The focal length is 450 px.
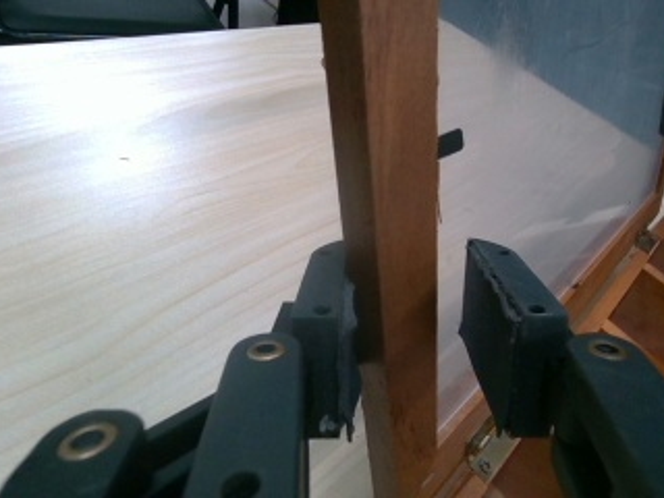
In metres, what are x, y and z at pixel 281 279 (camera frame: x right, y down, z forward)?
(-0.025, 0.015, 0.229)

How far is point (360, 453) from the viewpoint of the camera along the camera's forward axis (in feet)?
0.584

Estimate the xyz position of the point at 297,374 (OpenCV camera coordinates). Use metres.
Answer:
(-0.005, 0.017, 0.063)

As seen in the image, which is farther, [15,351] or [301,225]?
[301,225]

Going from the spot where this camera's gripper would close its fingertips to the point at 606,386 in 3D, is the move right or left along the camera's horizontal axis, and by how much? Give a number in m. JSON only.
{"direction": "right", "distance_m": 0.017}

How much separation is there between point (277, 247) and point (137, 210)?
0.238ft

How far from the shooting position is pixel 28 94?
0.281m

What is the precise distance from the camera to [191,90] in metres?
0.326

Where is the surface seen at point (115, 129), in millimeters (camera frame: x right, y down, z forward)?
(-128, -71, 278)

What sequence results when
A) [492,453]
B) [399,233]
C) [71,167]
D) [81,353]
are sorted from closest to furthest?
[399,233] < [492,453] < [81,353] < [71,167]

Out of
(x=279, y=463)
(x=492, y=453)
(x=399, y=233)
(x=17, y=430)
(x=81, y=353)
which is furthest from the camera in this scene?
(x=81, y=353)

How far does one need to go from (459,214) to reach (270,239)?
15.6cm

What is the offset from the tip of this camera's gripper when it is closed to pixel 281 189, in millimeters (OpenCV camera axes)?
(-49, -43, 163)

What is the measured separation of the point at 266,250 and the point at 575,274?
15.0cm

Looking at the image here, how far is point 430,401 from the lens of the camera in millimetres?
93

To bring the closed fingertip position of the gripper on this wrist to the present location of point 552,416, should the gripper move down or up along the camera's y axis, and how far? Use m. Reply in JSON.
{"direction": "down", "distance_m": 0.019}

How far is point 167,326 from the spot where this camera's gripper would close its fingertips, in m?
0.126

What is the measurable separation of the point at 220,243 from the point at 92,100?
0.461 ft

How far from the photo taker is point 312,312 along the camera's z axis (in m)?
0.073

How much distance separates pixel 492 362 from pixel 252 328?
0.471 ft

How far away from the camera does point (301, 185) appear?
0.927 ft

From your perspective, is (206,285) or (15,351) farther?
(206,285)

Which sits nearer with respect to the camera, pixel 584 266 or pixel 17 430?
pixel 17 430

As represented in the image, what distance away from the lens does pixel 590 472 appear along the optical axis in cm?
6.2

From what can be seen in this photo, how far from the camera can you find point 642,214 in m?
0.239

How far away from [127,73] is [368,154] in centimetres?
31.3

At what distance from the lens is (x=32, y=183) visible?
9.26 inches
